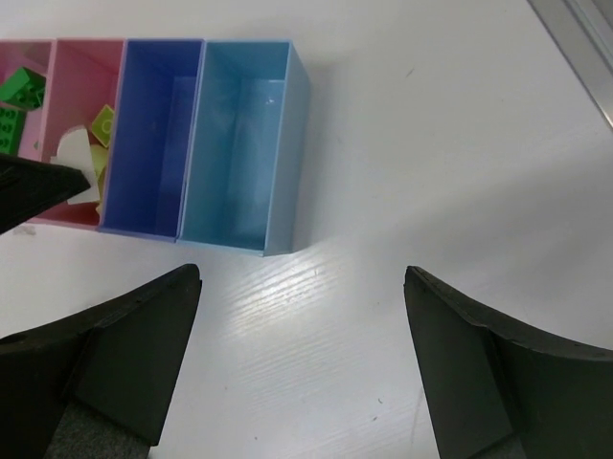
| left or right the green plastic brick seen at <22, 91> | left |
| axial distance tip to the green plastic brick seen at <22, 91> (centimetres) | 27.4 |
